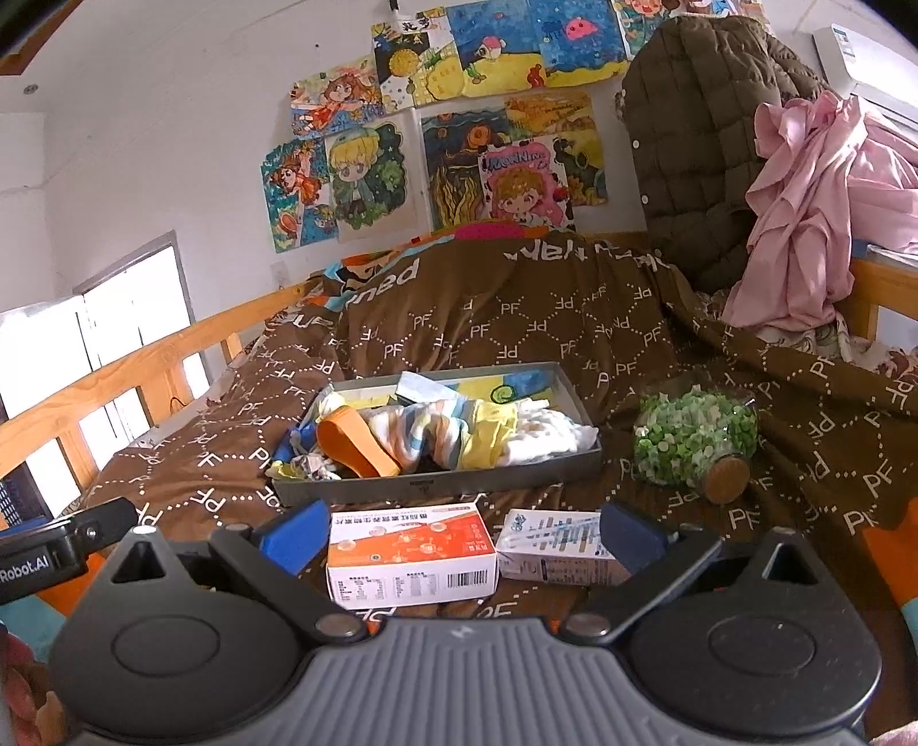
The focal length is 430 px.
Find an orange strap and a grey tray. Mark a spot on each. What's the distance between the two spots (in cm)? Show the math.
Orange strap: pixel (356, 442), depth ≈ 42.4 cm
Grey tray: pixel (435, 485), depth ≈ 41.8 cm
Gap in the image plane ≈ 9.2 cm
Depth gap = 42.4 - 41.8 = 0.6 cm
Straight-line distance = √(gap in the image plane² + depth gap²) = √(9.2² + 0.6²) = 9.2 cm
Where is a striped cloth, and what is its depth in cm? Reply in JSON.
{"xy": [424, 431], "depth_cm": 44.2}
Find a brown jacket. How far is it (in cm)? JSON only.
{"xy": [695, 132], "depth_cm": 65.2}
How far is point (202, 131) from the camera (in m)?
1.142
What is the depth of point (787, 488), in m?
0.289
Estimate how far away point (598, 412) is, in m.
0.507
